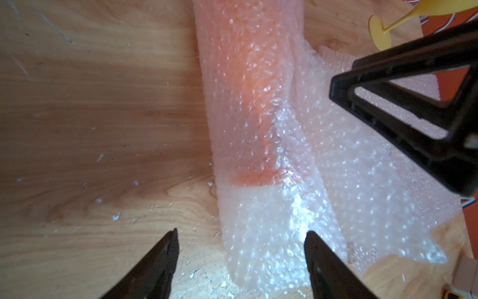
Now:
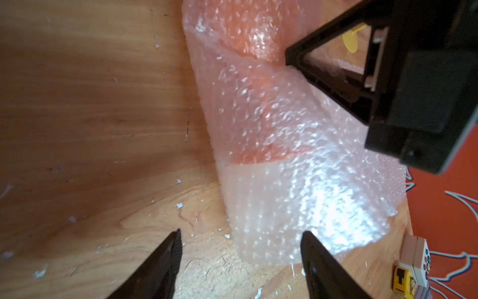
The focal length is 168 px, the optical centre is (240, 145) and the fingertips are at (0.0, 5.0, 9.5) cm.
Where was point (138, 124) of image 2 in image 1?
[182, 117]
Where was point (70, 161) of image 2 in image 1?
[137, 141]
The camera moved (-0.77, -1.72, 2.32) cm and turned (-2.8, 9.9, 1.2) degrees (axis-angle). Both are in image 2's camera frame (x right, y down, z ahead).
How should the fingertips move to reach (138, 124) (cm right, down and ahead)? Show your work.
Match in image 1: (182, 117)
Lens distortion: small
Corrected for the turn = (182, 117) rotated by (2.8, -9.9, -1.2) degrees = (146, 107)
Parallax in y = 107 − 124 = -17 px
Pixels from centre = 107 − 145 = -38 px
Depth = (focal length × move down − pixels from centre × move ahead) ÷ parallax = (168 × (-1.72) − (-38) × 2.32) ÷ (-17) = (-288.96 − (-88.16)) ÷ (-17) = -200.8 ÷ (-17) = 11.8 cm
Right of the camera ≈ -7.2 cm
Down from the camera ≈ -1.3 cm
Offset = (right, down, depth) − fingertips = (-7.2, -1.3, 11.8) − (0.0, 5.0, 9.5) = (-7.2, -6.3, 2.3) cm
Between the fingers? no
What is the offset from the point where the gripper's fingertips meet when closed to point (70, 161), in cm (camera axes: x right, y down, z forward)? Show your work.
Match in image 1: (137, 141)
Lens distortion: small
Corrected for the turn = (137, 141) rotated by (2.8, -9.9, -1.2) degrees = (91, 134)
Parallax in y = 134 − 161 = -27 px
Pixels from centre = 134 − 145 = -11 px
Depth = (focal length × move down − pixels from centre × move ahead) ÷ parallax = (168 × (-1.72) − (-11) × 2.32) ÷ (-27) = (-288.96 − (-25.52)) ÷ (-27) = -263.44 ÷ (-27) = 9.8 cm
Right of the camera = (x − centre x) × depth ÷ focal length = (70 − 240) × 9.8 ÷ 168 = -9.9 cm
Down from the camera = (y − centre y) × depth ÷ focal length = (161 − 145) × 9.8 ÷ 168 = 0.9 cm
Offset = (right, down, depth) − fingertips = (-9.9, 0.9, 9.8) − (0.0, 5.0, 9.5) = (-9.9, -4.1, 0.3) cm
Between the fingers? no
